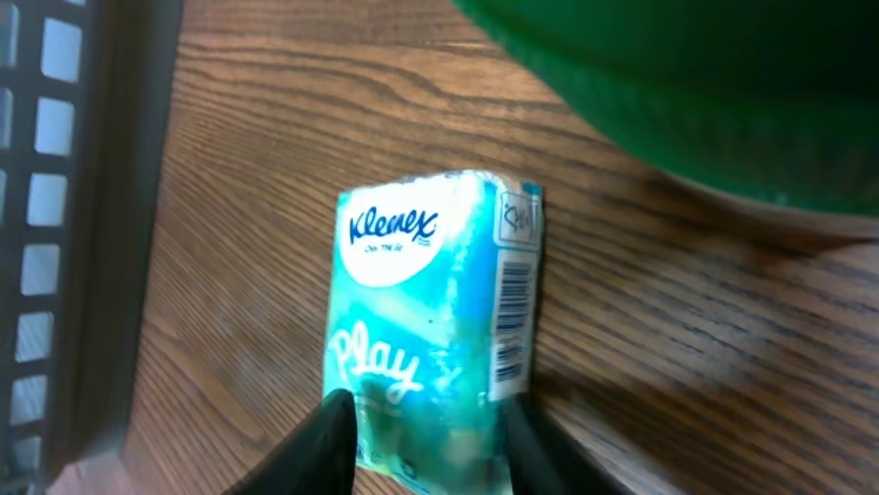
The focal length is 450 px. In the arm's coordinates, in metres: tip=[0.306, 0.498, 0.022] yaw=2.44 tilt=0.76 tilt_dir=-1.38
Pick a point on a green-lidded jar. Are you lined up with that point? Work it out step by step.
Green-lidded jar: at (786, 156)
Where the gripper would land if lowered straight down: (434, 409)
Gap right in the image ≈ 0.060 m
Gap up in the image ≈ 0.050 m
Image right, in the arm's axes = (cos(yaw), sin(yaw)) = (cos(2.44), sin(2.44)) = (-0.764, 0.645)
Image up, in the arm's axes = (-sin(yaw), cos(yaw)) = (-0.645, -0.764)
Move = gap right * image right + gap up * image up = 0.060 * (-0.764, 0.645) + 0.050 * (-0.645, -0.764) = (-0.078, 0.000) m
New position = tip + move = (0.306, 0.498) + (-0.078, 0.000) = (0.228, 0.498) m
Distance to move = sqrt((-0.078)^2 + 0.000^2) = 0.078 m
Lined up (within 0.02 m)? 0.078 >= 0.02, so no
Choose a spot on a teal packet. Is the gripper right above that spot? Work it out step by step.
Teal packet: at (437, 248)
Where the gripper would land if lowered straight down: (434, 409)
Gap right in the image ≈ 0.002 m
Gap up in the image ≈ 0.035 m
Image right, in the arm's axes = (cos(yaw), sin(yaw)) = (cos(2.44), sin(2.44)) = (-0.764, 0.645)
Image up, in the arm's axes = (-sin(yaw), cos(yaw)) = (-0.645, -0.764)
Move = gap right * image right + gap up * image up = 0.002 * (-0.764, 0.645) + 0.035 * (-0.645, -0.764) = (-0.024, -0.025) m
New position = tip + move = (0.306, 0.498) + (-0.024, -0.025) = (0.282, 0.473) m
Distance to move = sqrt((-0.024)^2 + (-0.025)^2) = 0.035 m
Lined up (within 0.02 m)? 0.035 >= 0.02, so no
